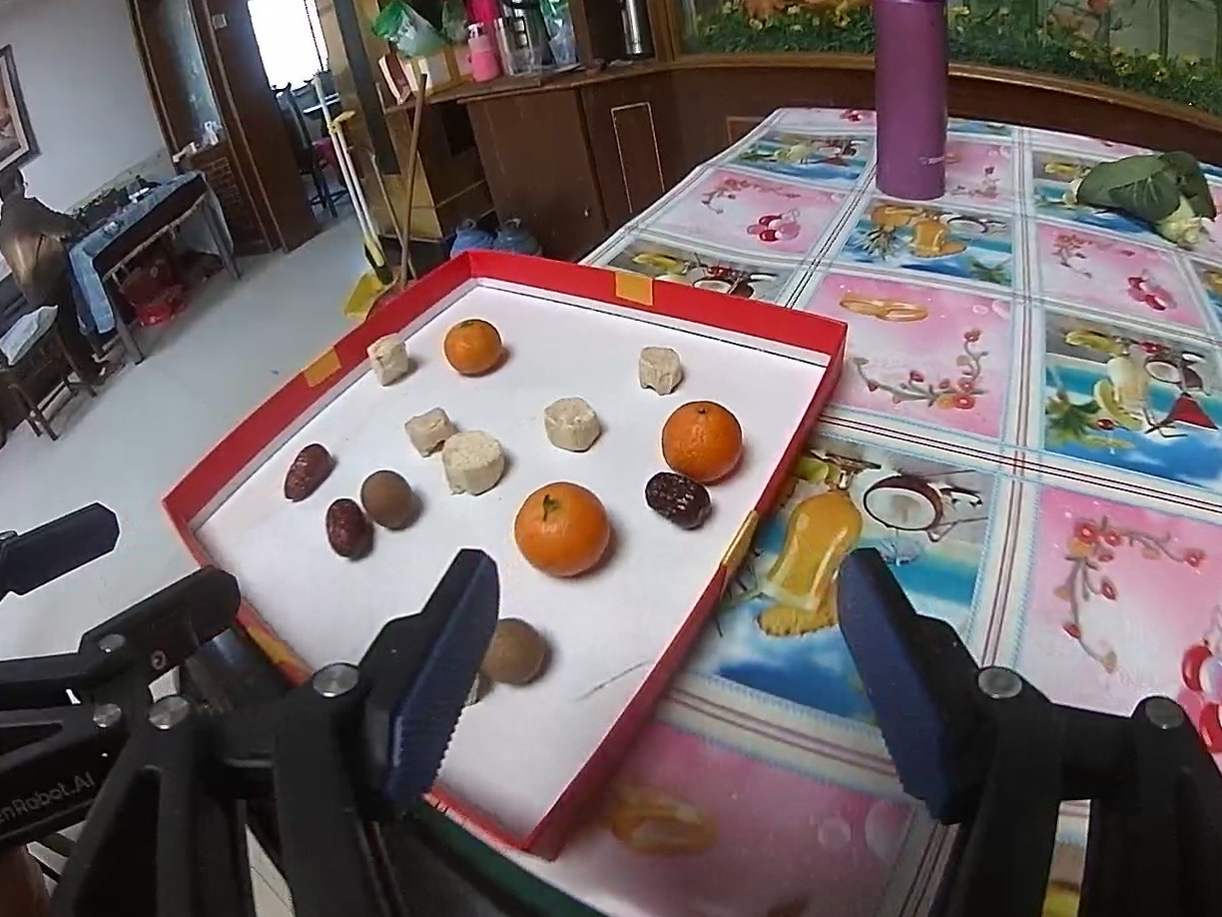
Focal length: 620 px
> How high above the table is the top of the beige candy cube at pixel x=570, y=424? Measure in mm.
Around 23 mm
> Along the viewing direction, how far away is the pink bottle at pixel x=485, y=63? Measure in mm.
Around 1588 mm
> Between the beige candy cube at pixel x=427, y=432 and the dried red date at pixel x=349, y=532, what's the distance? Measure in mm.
Around 63 mm
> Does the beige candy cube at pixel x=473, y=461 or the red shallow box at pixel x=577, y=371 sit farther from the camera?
The red shallow box
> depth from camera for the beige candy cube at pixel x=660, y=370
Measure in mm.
Around 297 mm
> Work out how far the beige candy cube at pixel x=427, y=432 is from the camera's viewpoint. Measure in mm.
Around 276 mm
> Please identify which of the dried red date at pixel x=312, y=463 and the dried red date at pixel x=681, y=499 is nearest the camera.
The dried red date at pixel x=681, y=499
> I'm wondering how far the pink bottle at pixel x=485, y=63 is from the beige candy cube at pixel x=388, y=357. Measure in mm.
Around 1655 mm
